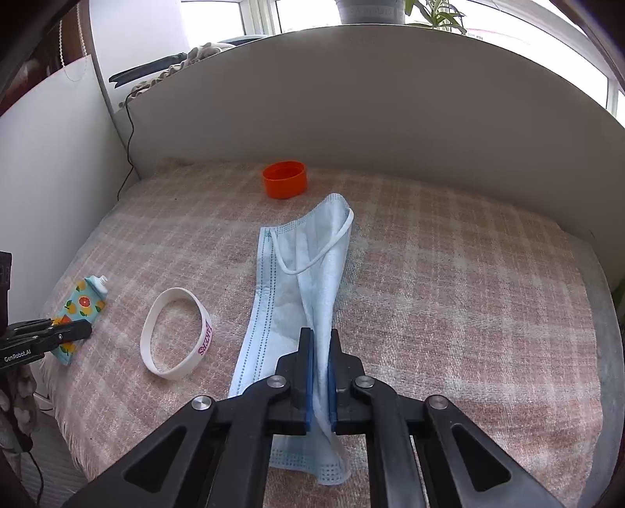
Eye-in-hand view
To reach the white wristband, which is stationary, would the orange cap at <284, 180> move closer to the camera or farther from the camera? Answer: closer
If a person carried the blue face mask to the orange cap at <284, 180>, would they be moving it farther from the camera or closer to the camera? Answer: farther
Direction check: does moving the white wristband to the orange cap at <284, 180> mean going left or right in the image? Answer: right
For the blue face mask to end up at the white wristband, does it shift right or left? Answer: left
Is the orange cap at <284, 180> too wide for the fingers, given they open to 7 cm? Answer: no
In image coordinates, must the orange cap at <284, 180> move up or down to reach the white wristband? Answer: down
Picture-wise, is the blue face mask up or down from the orange cap at <284, 180>? Answer: down
